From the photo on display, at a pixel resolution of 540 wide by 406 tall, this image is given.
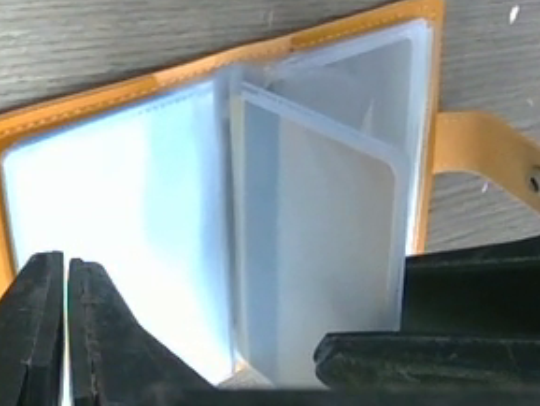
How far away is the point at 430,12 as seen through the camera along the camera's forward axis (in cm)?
25.5

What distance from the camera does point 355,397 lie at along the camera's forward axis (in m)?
0.04

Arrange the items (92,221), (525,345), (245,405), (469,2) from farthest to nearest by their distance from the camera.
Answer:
(469,2) → (92,221) → (525,345) → (245,405)

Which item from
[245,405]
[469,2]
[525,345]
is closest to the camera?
[245,405]

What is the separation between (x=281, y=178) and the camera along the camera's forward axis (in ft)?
0.72

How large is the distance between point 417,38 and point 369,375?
105mm

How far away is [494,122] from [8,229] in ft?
0.53

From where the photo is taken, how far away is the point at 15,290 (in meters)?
0.12

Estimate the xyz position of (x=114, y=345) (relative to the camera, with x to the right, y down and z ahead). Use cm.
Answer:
(-1.9, 1.7, 9.7)

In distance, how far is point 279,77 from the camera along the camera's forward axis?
0.22 m

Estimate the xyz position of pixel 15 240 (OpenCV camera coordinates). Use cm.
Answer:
(-6.1, 0.9, 18.8)

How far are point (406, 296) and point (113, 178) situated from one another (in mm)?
77

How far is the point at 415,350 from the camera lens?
0.18 meters

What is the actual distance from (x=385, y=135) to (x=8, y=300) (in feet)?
0.53

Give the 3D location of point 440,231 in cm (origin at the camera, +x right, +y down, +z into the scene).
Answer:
(5.7, 1.0, 30.6)

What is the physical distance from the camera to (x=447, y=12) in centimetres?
26.5

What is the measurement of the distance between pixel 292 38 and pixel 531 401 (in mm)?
193

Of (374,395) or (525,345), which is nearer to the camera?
(374,395)

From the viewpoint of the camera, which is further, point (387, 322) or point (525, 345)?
point (387, 322)

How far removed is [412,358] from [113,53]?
0.10 metres

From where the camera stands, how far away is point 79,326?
0.10 metres

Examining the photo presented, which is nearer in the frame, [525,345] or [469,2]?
[525,345]

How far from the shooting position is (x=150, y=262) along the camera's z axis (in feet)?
0.72
